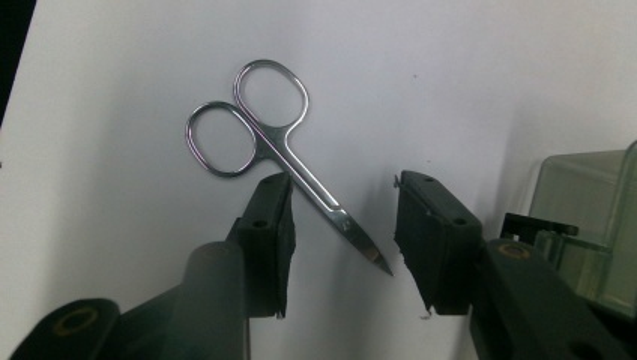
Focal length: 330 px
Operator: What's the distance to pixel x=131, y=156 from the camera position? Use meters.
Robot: Looks like 0.105 meters.
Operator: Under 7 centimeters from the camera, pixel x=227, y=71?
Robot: Nope
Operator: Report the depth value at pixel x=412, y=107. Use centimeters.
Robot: I'd estimate 11.4 centimeters.
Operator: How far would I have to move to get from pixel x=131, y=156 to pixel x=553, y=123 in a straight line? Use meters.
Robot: 0.148 meters
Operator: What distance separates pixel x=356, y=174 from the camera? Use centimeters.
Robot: That's 11.2 centimeters.
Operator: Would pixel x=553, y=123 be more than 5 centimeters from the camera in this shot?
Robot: Yep
